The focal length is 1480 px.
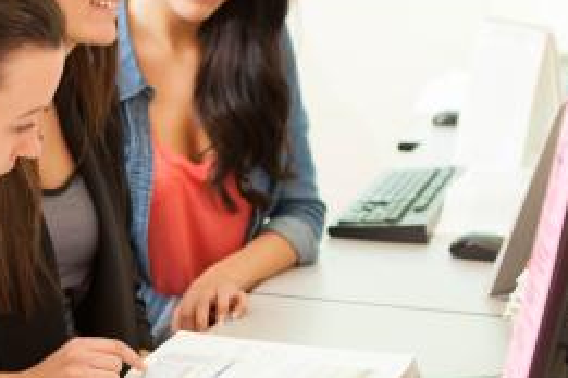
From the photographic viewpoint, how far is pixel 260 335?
188cm

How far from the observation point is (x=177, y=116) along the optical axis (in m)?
2.29

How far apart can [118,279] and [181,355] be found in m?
0.24

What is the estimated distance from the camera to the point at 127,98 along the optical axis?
7.20 feet

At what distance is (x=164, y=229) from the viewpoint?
2234 mm

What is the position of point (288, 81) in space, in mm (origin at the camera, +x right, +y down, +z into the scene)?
(7, -170, 2339)

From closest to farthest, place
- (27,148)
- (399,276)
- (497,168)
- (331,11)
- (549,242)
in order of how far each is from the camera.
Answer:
(549,242) < (27,148) < (399,276) < (497,168) < (331,11)

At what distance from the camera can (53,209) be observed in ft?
6.03

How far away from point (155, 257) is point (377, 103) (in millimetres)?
2184

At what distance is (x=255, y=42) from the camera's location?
91.2 inches

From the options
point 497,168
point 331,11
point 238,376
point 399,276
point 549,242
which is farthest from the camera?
point 331,11

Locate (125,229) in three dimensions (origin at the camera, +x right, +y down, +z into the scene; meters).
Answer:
(-0.21, 0.05, 1.95)

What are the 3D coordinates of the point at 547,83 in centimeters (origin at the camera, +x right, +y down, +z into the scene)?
(48, -19, 273)

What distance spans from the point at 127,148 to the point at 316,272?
34cm

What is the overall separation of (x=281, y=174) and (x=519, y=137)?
599 millimetres

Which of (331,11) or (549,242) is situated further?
(331,11)

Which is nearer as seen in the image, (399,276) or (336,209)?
(399,276)

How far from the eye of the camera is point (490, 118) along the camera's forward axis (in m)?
2.77

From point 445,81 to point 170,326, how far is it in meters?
1.80

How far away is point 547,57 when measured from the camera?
271cm

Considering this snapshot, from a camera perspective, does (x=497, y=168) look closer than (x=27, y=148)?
No

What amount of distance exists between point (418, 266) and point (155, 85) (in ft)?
1.61

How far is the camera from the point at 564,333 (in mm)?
1158
